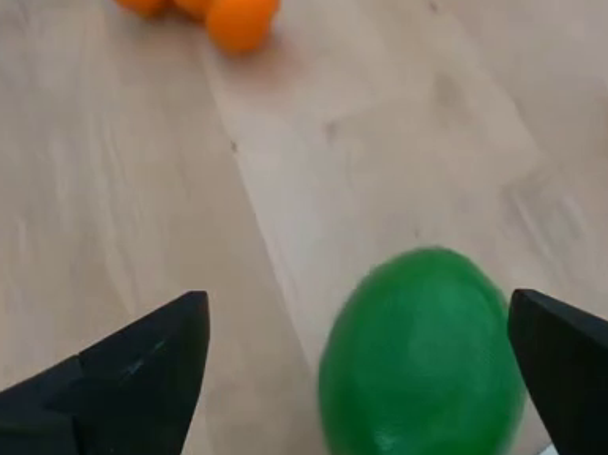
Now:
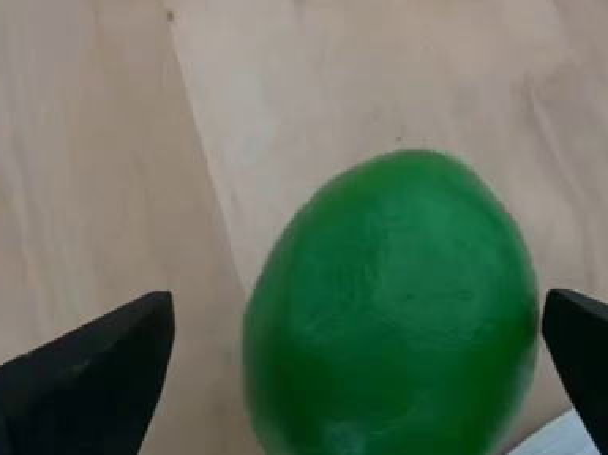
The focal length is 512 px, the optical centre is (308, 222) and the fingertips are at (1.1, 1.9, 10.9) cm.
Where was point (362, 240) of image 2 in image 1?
[400, 317]
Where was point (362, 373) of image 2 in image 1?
[407, 405]
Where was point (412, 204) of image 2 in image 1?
[430, 288]
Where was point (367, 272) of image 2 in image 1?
[405, 338]
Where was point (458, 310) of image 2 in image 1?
[468, 361]
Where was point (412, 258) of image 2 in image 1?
[435, 327]
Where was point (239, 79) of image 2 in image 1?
[290, 194]
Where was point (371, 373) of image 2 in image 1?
[413, 404]
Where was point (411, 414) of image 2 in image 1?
[442, 431]
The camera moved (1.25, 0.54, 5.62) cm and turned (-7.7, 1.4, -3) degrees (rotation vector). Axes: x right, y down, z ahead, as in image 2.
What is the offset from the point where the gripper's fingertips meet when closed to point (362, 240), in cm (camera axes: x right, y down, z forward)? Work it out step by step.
Match in image 1: (400, 317)
Lens distortion: small
With the camera's turn undone = (400, 317) rotated by (7.7, -1.4, 3) degrees = (383, 251)
Parallax in x = 383 - 362 = 21 px
Pixels from centre = 383 - 308 = 75 px
Depth = (focal length * move right - pixels from centre * move ahead) / parallax = (512 * 1.25 - 75 * 5.62) / 21 = (640 - 421.5) / 21 = 218.5 / 21 = 10.4 cm
Right of the camera = (x - centre x) * depth / focal length = (362 - 308) * 10.4 / 512 = 1.1 cm
Down from the camera = (y - centre y) * depth / focal length = (240 - 222) * 10.4 / 512 = 0.4 cm
Offset = (right, down, depth) - fingertips = (1.1, 0.4, 10.4) - (1.1, 1.9, 10.9) = (0.0, -1.5, -0.5) cm
Between the fingers? maybe
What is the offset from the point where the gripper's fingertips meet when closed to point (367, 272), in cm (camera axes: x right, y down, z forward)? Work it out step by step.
Match in image 1: (405, 338)
Lens distortion: small
With the camera's turn undone = (405, 338) rotated by (7.7, -1.4, 3) degrees = (386, 272)
Parallax in x = 386 - 367 = 19 px
Pixels from centre = 386 - 308 = 78 px
Depth = (focal length * move right - pixels from centre * move ahead) / parallax = (512 * 1.25 - 78 * 5.62) / 19 = (640 - 438.36) / 19 = 201.64 / 19 = 10.6 cm
Right of the camera = (x - centre x) * depth / focal length = (367 - 308) * 10.6 / 512 = 1.2 cm
Down from the camera = (y - centre y) * depth / focal length = (272 - 222) * 10.6 / 512 = 1.0 cm
Offset = (right, down, depth) - fingertips = (1.2, 1.0, 10.6) - (1.1, 1.9, 10.9) = (0.1, -0.9, -0.3) cm
Between the fingers? yes
